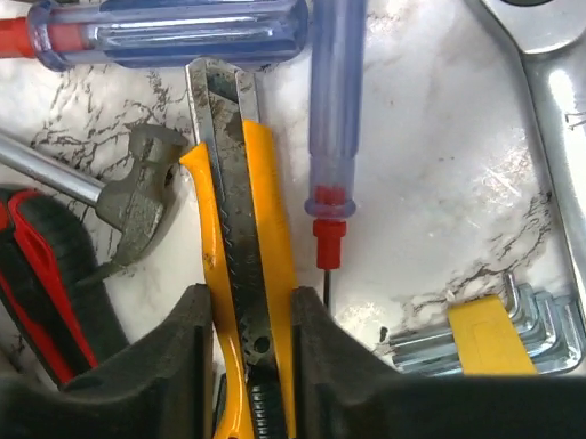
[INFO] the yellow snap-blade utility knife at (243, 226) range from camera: 5.5 in
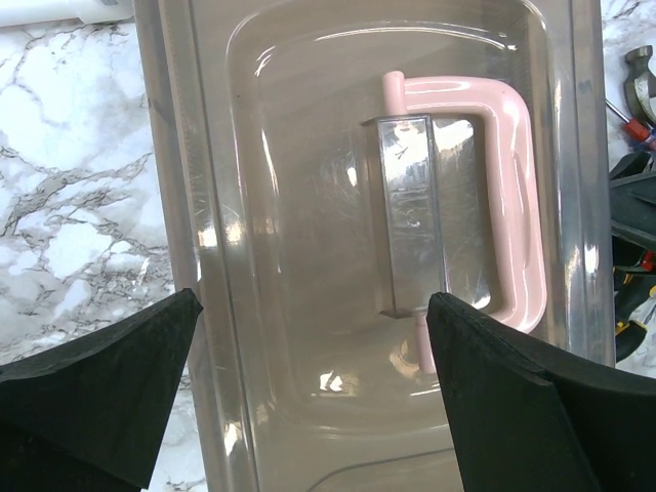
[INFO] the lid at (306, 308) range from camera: 6.4 in
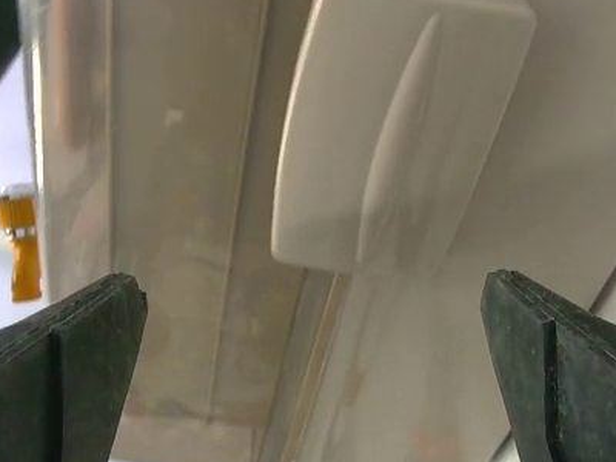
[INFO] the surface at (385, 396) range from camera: 9.7 in
